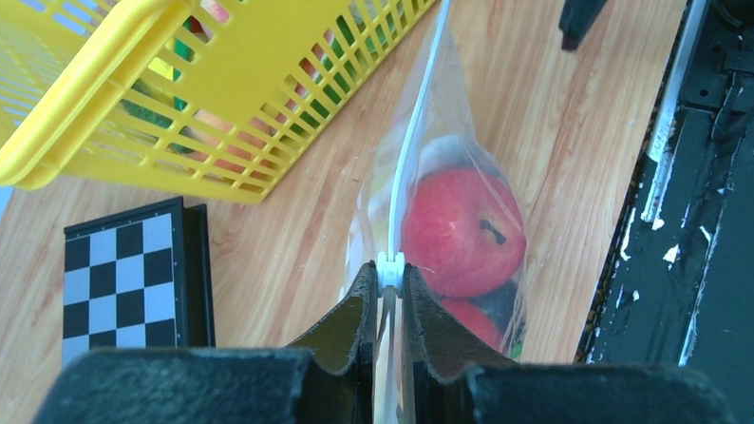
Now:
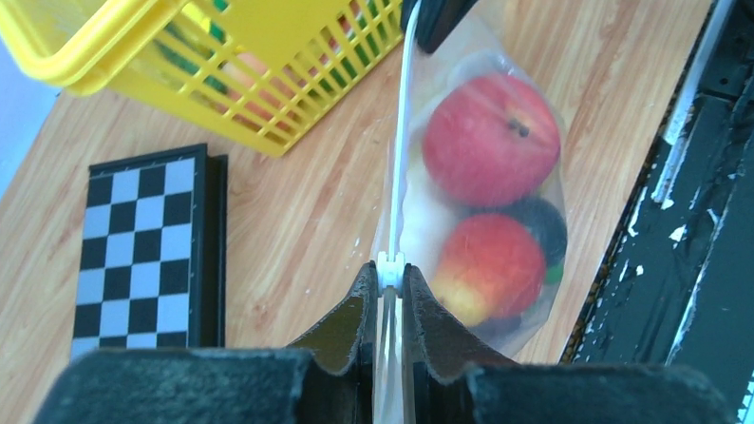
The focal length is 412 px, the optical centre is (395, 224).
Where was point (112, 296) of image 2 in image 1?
hidden
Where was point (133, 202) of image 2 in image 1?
[112, 263]
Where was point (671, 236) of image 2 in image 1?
[665, 257]
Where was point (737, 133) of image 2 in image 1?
[722, 146]
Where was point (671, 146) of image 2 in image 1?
[657, 163]
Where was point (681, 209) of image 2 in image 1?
[672, 228]
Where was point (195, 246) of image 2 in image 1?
[178, 304]
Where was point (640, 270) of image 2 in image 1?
[636, 295]
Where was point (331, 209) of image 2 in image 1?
[316, 253]
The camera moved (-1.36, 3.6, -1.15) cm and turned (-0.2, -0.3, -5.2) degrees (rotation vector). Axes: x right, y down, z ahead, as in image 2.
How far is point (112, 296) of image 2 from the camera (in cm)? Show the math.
Same point in image 1: hidden, so can't triangulate
Estimated depth ≈ 42.4 cm
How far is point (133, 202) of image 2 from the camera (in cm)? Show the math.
Same point in image 1: (112, 263)
Lens distortion: small
Corrected for the turn = (112, 263) rotated by (0.2, 0.3, 5.2) degrees = (113, 236)
Shift in y = 236 - 202 = 34 px
Pixels from centre = 236 - 224 = 12 px
Depth = (focal length × move down - pixels from centre × move ahead) / shift = (412 × 3.6 - 12 × (-1.15)) / 34 = (1483.2 - (-13.8)) / 34 = 1497 / 34 = 44.0 cm
